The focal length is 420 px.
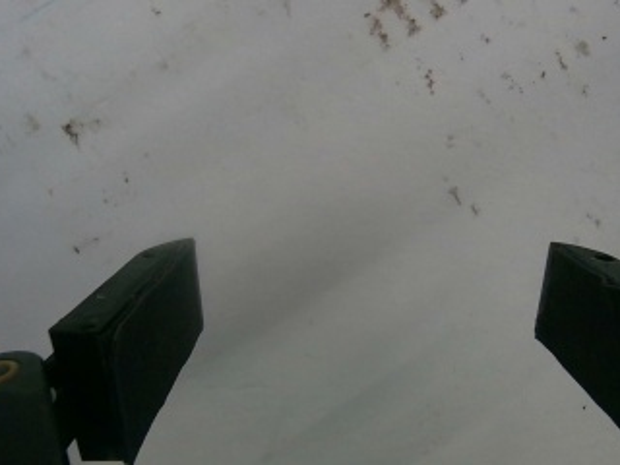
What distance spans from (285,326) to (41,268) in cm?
9.2

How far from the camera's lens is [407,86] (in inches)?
6.21

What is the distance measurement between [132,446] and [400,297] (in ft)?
0.376

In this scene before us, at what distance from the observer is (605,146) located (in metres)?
0.164

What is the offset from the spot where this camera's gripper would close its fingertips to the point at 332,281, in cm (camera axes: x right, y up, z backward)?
(-0.5, -1.1, -5.0)

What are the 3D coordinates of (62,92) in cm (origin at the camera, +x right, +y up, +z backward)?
(-8.8, 5.0, -15.2)

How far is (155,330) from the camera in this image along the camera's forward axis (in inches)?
3.11

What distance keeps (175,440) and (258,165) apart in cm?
11.1

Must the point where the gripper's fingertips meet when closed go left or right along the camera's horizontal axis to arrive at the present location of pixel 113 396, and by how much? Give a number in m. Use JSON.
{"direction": "left", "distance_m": 0.044}

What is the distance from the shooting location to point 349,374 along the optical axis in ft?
0.546

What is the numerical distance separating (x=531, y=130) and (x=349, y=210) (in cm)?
7.9

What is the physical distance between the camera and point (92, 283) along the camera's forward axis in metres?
0.158

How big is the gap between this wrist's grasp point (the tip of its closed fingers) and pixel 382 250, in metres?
0.052

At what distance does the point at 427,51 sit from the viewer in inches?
6.18

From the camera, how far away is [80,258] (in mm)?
157

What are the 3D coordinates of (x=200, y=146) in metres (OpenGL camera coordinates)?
(-0.040, 0.032, -0.156)

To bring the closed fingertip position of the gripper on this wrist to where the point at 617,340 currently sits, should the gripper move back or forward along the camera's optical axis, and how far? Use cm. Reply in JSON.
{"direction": "back", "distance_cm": 4.3}

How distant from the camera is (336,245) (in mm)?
162

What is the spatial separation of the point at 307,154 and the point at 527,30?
0.098 meters

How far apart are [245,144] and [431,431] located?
0.448 feet

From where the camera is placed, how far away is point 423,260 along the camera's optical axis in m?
0.164

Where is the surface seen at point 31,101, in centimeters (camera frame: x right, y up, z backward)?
(-9.8, 4.6, -15.2)
